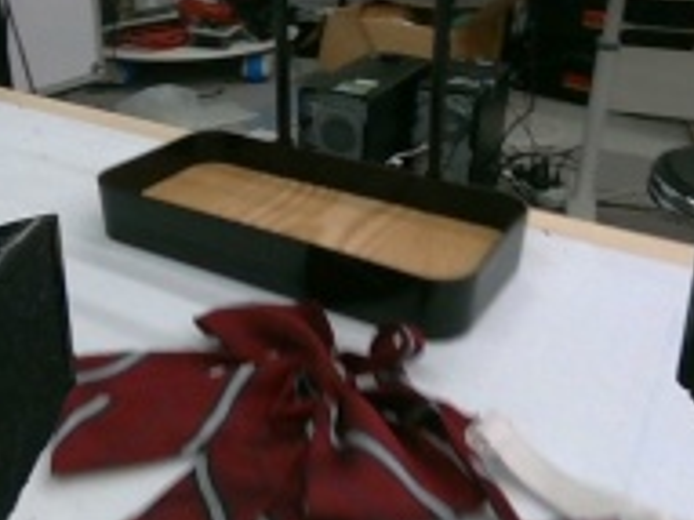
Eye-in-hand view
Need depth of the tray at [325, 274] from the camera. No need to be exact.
333 mm
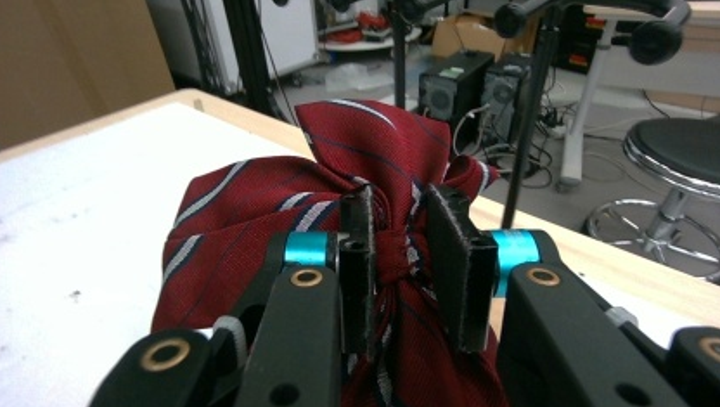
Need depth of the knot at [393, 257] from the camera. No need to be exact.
103 mm
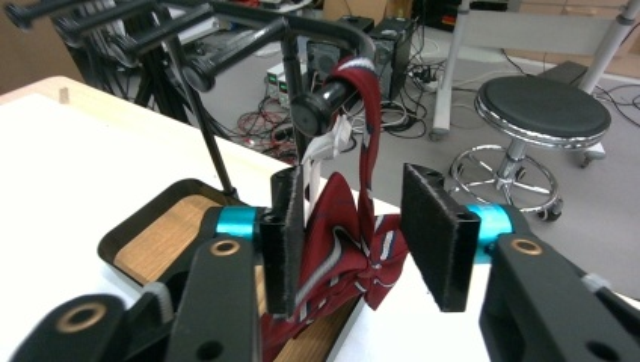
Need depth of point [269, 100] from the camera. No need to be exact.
1797 mm
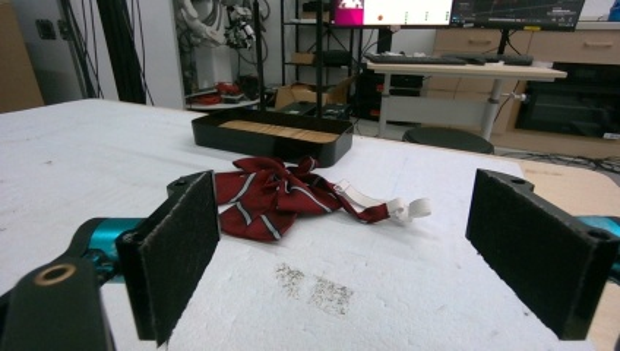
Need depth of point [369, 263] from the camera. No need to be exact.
212 mm
